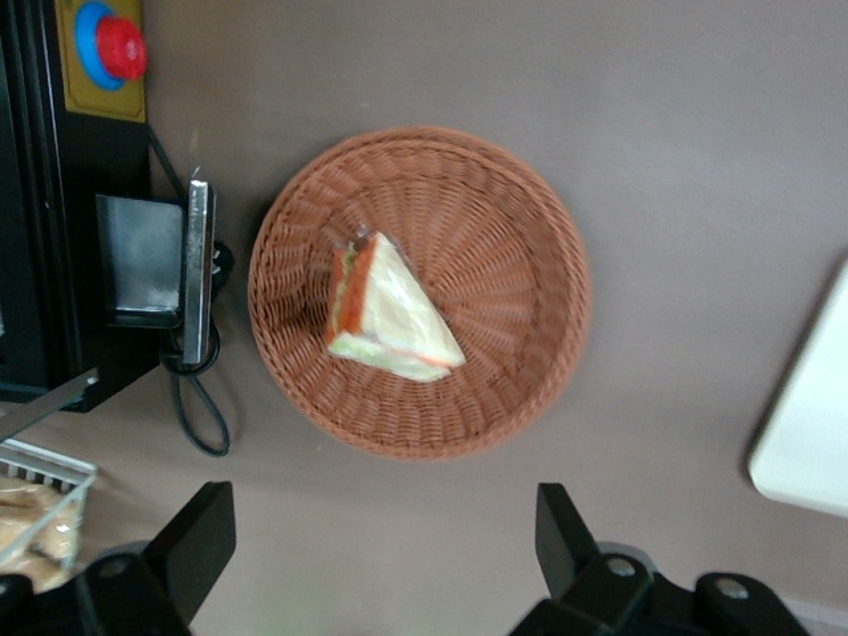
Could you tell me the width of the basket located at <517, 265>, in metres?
roughly 0.29 m
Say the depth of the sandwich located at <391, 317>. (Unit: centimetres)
Roughly 40 cm from the viewpoint.
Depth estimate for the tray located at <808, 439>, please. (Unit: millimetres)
About 512 mm.
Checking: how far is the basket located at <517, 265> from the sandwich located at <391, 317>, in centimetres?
roughly 14 cm
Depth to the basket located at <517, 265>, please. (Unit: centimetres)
That's 47 cm.
